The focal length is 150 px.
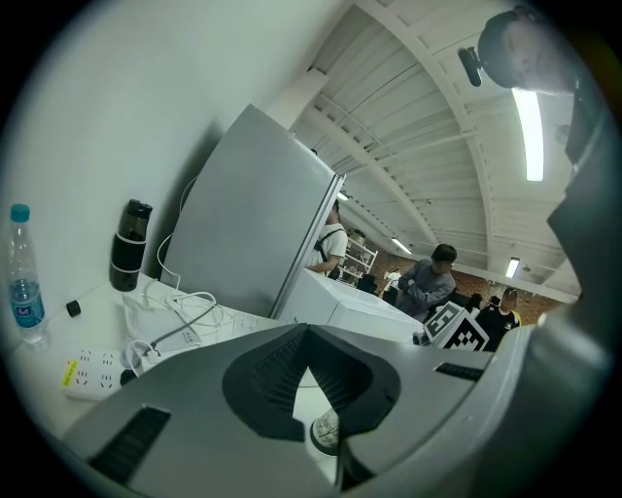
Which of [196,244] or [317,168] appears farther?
[317,168]

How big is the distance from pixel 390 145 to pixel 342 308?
7.759ft

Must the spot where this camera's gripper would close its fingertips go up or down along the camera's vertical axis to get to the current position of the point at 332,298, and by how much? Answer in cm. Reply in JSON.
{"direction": "down", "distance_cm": 6.0}

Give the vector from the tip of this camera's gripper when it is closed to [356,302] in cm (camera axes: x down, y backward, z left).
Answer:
(8.7, -26.4, -11.5)

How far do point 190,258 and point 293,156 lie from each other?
1.829ft

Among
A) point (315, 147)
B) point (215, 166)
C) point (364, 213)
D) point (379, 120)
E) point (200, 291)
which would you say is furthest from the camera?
point (364, 213)

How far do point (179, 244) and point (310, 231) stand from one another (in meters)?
0.52

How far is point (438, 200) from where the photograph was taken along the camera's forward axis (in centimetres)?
211.5

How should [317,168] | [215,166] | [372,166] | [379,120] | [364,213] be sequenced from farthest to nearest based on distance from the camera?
[364,213] → [372,166] → [379,120] → [317,168] → [215,166]

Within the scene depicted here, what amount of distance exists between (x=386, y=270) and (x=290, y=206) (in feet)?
13.23

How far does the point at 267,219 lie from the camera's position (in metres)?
0.56

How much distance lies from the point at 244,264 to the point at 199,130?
0.54 metres

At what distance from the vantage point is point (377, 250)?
4.17 metres

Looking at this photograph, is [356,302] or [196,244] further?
[196,244]

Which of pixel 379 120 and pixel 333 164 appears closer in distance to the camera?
pixel 379 120

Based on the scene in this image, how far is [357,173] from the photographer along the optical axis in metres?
2.61

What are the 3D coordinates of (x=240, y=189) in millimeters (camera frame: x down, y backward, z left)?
(-218, -473, 249)

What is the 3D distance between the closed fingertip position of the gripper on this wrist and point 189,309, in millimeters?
470

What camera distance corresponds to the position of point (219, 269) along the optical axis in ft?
1.64

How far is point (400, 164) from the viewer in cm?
191.1

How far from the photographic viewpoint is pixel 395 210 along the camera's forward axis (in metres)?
3.17

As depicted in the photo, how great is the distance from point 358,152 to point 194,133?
7.414 feet

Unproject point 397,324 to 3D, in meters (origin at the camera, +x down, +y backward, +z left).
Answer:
(0.225, -0.378, -0.265)

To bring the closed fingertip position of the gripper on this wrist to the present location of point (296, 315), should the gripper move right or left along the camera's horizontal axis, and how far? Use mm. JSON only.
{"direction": "left", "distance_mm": 51}

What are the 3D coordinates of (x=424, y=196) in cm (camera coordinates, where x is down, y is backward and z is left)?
(-100.5, -227.5, -214.8)

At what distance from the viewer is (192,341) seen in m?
0.26

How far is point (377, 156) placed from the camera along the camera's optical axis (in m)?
1.99
